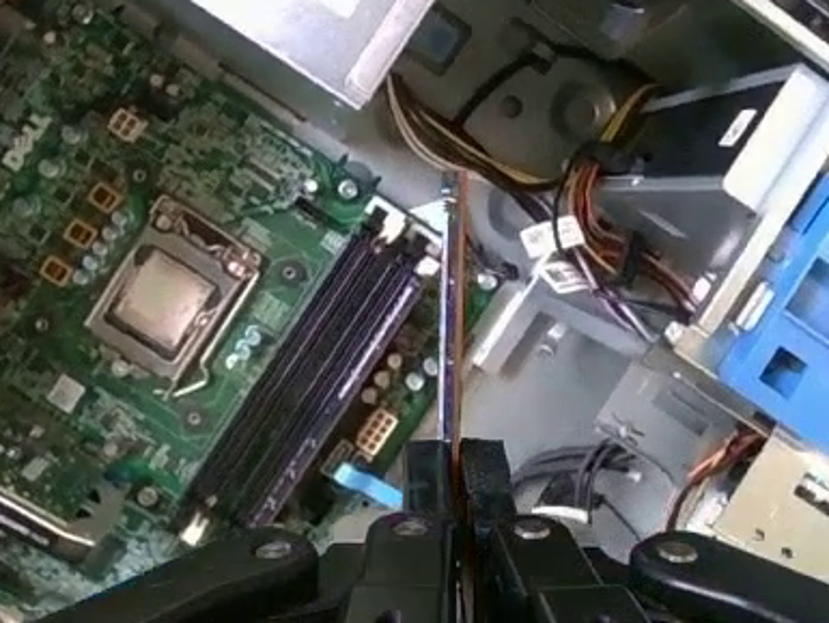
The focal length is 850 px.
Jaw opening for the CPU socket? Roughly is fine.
5 centimetres.
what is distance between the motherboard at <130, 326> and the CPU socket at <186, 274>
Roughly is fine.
3 centimetres.
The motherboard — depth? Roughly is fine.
36 centimetres.
